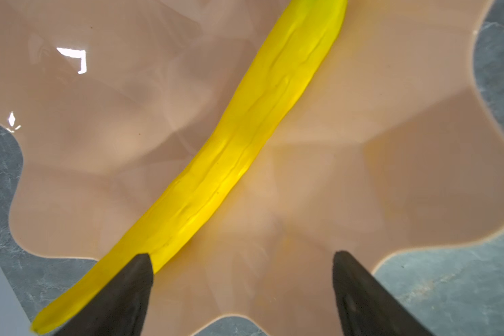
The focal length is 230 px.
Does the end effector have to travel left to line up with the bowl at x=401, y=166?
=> Nope
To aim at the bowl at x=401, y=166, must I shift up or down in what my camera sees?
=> up
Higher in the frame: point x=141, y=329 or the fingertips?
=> The fingertips
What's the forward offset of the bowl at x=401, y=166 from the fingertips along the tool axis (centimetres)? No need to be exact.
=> 3
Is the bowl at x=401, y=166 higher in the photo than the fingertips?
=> Yep
